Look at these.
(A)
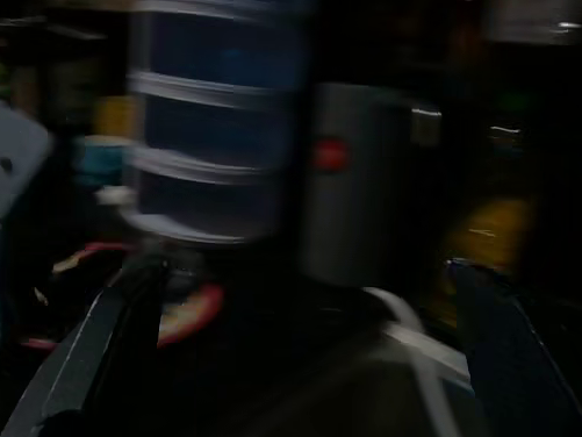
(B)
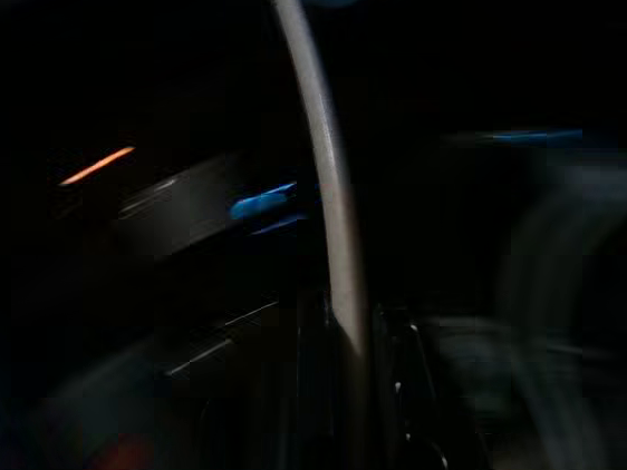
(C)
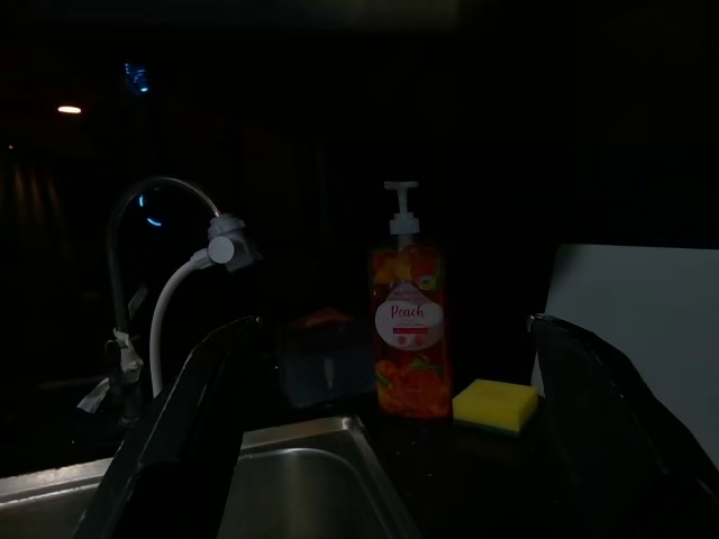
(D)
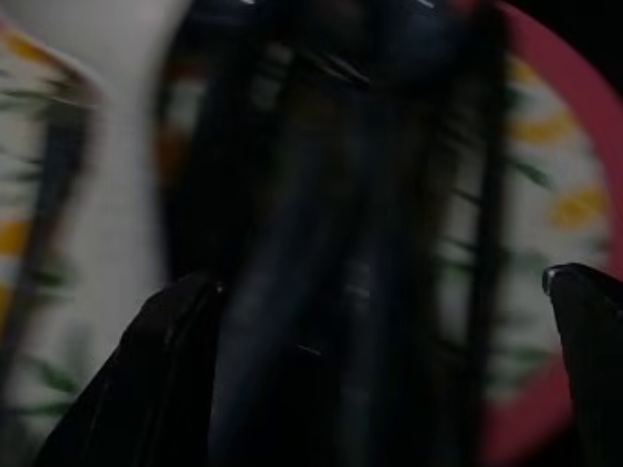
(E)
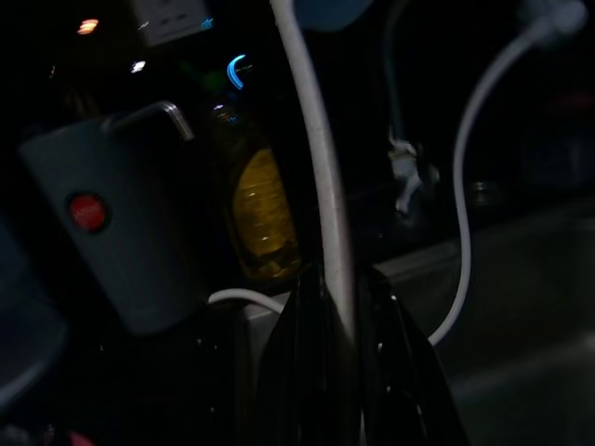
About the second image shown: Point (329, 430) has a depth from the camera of 2.6 inches.
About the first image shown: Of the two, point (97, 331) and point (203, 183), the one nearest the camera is point (97, 331).
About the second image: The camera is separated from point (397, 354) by 3.1 inches.
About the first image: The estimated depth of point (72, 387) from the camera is 2.7 inches.
